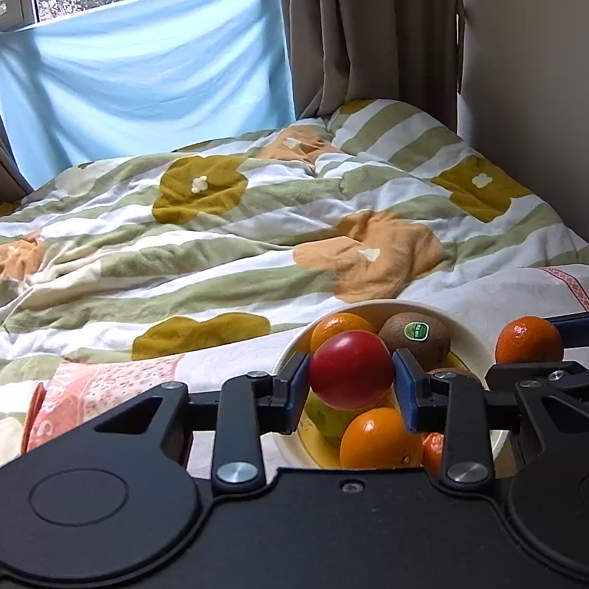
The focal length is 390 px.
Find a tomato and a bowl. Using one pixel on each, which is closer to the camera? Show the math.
Tomato: at (351, 370), depth ≈ 13.7 cm
Bowl: at (296, 448), depth ≈ 27.8 cm
Comparison: 13.7 < 27.8
Closer: tomato
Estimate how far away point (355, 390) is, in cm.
13.7
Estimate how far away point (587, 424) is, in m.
0.077
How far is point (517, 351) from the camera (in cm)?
17.5
